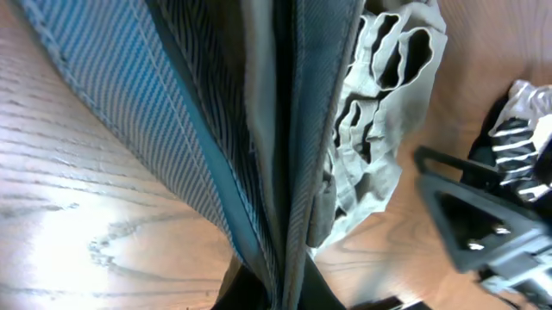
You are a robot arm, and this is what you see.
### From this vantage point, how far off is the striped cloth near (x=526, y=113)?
Approximately 52.0 cm.

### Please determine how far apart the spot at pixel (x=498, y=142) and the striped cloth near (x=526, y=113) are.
Around 7.3 cm, point to point.

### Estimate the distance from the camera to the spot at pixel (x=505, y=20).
About 43.4 cm.

